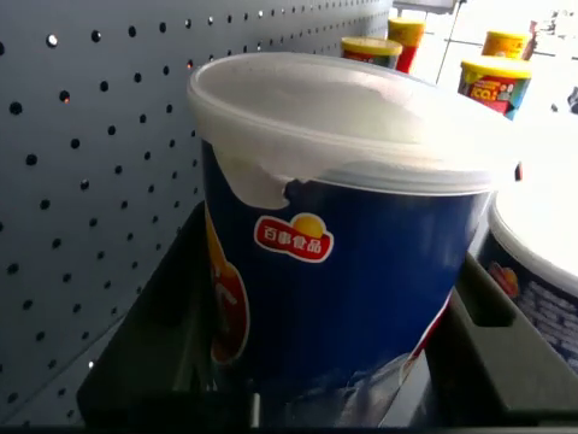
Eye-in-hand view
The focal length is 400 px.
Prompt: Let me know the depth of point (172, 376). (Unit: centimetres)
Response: Approx. 6.8 cm.

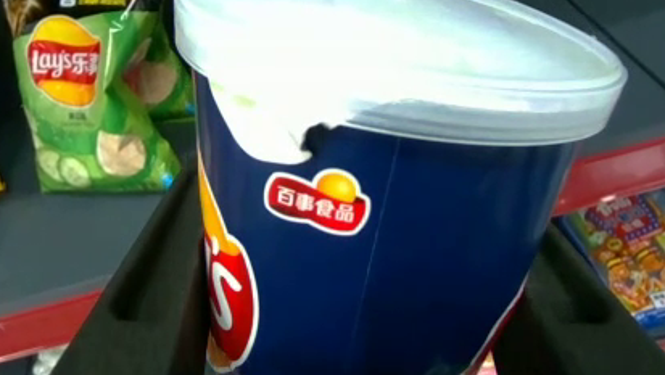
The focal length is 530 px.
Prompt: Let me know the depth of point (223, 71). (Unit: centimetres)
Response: Approx. 7.4 cm.

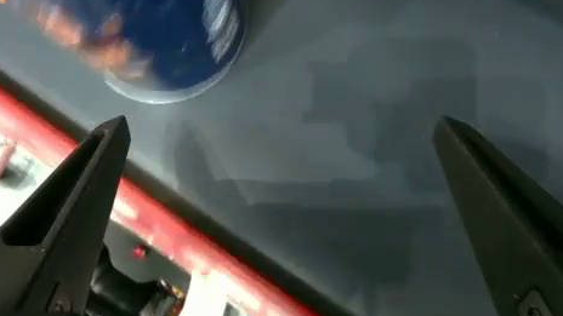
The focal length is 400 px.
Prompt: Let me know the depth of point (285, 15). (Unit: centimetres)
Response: Approx. 16.5 cm.

